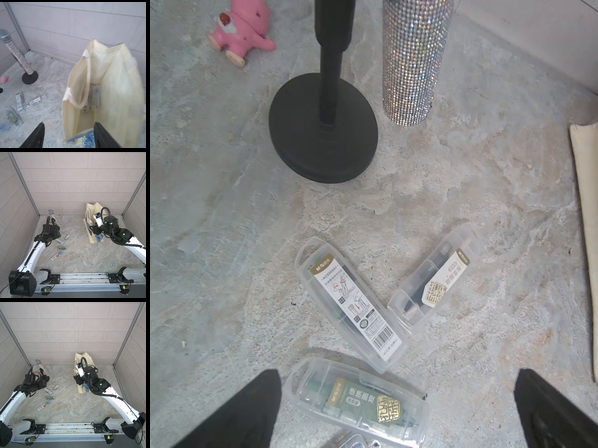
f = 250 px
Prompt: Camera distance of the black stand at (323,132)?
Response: I'd say 26.9 centimeters.

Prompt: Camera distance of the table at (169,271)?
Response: I'd say 23.0 centimeters.

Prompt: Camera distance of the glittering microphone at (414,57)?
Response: I'd say 15.5 centimeters.

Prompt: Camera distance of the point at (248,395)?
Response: I'd say 8.0 centimeters.

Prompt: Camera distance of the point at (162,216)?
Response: I'd say 23.8 centimeters.

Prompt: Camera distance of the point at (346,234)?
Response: I'd say 26.8 centimeters.

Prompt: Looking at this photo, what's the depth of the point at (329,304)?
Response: Somewhere near 23.7 centimeters.

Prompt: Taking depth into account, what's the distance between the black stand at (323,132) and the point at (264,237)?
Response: 11.5 centimeters

